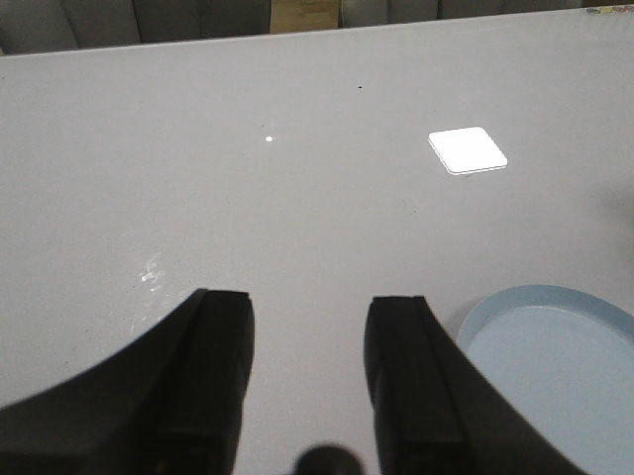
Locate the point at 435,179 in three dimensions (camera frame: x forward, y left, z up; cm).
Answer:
(55.9, -13.5, 4.1)

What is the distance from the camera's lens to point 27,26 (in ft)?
2.744

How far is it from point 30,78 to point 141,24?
0.358 meters

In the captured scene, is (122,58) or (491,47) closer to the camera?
(122,58)

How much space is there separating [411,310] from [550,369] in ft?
1.128

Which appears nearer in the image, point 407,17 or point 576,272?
point 576,272

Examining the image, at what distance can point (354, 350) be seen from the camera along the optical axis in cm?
40.2

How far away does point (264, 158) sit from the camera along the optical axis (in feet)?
1.902

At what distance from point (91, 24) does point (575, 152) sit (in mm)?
866

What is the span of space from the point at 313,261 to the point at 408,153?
207mm

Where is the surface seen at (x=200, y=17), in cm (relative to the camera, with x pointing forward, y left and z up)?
(98.0, 23.5, 39.8)

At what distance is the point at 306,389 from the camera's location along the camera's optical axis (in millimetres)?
378

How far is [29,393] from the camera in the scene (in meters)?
0.371

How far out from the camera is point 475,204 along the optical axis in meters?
0.531

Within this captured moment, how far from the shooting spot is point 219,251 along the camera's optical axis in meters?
0.475

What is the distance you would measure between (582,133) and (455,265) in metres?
0.306

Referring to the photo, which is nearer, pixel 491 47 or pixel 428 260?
pixel 428 260

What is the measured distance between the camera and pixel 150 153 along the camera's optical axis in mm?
581

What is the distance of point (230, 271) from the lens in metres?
0.458

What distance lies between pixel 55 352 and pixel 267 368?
0.564 ft

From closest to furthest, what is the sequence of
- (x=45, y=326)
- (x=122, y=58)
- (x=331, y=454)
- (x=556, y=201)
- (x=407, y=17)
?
(x=331, y=454) < (x=45, y=326) < (x=556, y=201) < (x=122, y=58) < (x=407, y=17)

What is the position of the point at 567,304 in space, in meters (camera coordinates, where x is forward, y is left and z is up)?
(0.435, -0.221, -0.079)

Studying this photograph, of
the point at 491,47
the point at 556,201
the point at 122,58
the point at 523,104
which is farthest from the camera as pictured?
the point at 491,47
